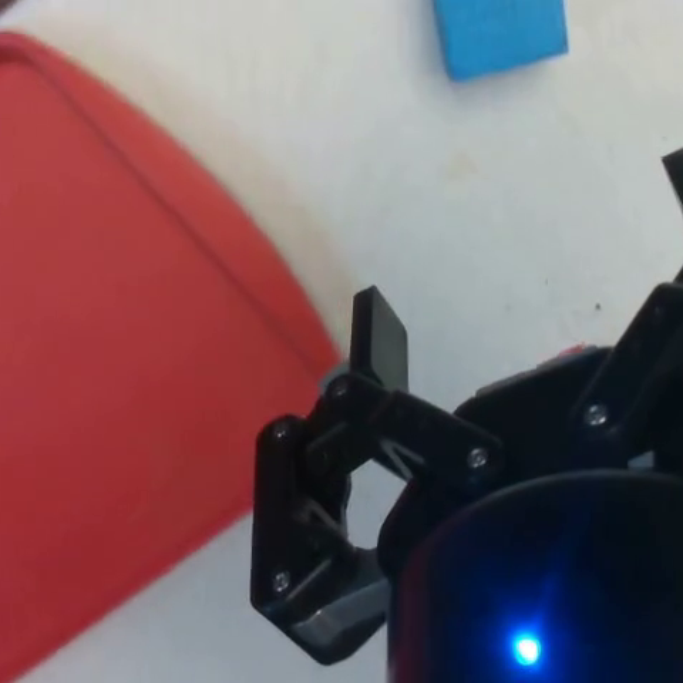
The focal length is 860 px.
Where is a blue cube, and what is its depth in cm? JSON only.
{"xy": [490, 36], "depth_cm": 35.1}
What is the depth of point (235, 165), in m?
0.416
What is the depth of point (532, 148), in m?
0.419
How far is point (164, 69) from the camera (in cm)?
39.8
